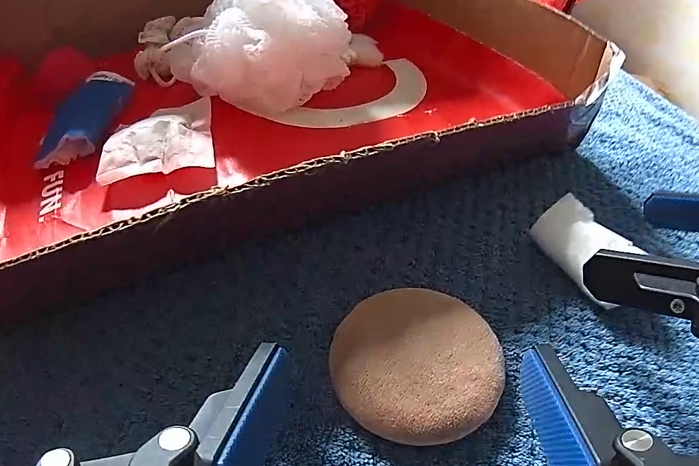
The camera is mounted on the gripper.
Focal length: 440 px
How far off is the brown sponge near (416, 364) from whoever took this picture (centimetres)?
around 12.7 cm
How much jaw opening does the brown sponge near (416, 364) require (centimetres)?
around 5.3 cm
